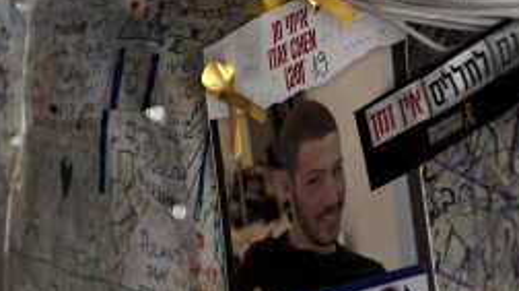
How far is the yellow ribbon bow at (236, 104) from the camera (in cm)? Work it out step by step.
Opposite edges: (206, 62), (251, 165)
Real span ≈ 23.3 cm
Span in the image = √((251 − 206)² + (165 − 62)²) = 112 px
Focal length ≈ 1290 px
Depth = focal length × real span / span in the image = 1290 × 23.3 / 112 = 268.4 cm
